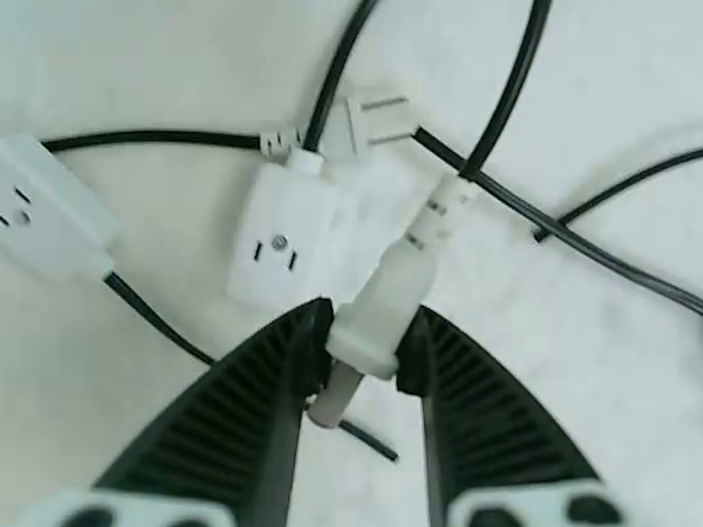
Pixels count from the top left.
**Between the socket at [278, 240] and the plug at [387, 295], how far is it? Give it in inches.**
3.6 inches

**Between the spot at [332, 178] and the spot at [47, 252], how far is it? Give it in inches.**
4.1 inches

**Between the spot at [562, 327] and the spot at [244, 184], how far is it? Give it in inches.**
5.0 inches

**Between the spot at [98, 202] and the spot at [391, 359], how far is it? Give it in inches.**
6.0 inches

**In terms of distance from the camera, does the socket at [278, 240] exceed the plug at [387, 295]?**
Yes

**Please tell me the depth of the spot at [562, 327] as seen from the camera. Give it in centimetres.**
22.3 centimetres

